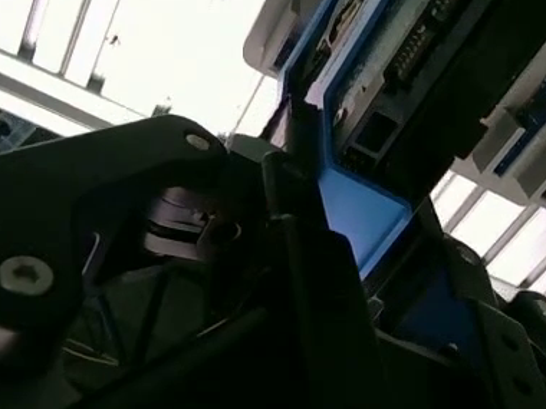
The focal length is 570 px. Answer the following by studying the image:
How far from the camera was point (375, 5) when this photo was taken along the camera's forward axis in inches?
5.49

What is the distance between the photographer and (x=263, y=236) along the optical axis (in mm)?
101

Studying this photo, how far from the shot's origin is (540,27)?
0.348 ft

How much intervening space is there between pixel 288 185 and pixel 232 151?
15 mm

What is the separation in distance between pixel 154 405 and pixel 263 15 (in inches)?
10.41

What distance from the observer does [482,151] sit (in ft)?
1.063

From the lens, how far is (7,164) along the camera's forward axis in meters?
0.087

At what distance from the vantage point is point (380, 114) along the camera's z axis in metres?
0.123

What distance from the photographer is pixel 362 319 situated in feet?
0.275

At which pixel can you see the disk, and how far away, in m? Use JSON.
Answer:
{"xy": [456, 12], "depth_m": 0.111}

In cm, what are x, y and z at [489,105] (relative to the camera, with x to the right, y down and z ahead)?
(4.5, -2.1, 11.6)

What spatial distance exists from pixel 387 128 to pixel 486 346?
5.2 centimetres

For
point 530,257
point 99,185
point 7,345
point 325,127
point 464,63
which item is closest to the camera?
point 7,345

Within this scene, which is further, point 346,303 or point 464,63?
point 464,63

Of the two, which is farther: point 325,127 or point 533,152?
point 533,152

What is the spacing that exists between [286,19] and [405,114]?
0.587 ft

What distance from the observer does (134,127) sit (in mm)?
108

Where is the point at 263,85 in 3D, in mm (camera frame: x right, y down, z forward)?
(-5, -69, 328)
